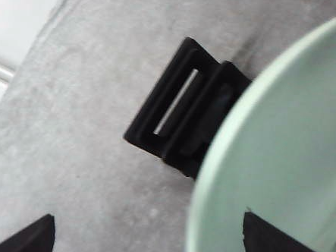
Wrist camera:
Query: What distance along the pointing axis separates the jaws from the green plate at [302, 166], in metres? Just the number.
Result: 0.053
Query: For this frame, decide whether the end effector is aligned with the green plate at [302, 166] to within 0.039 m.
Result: No.
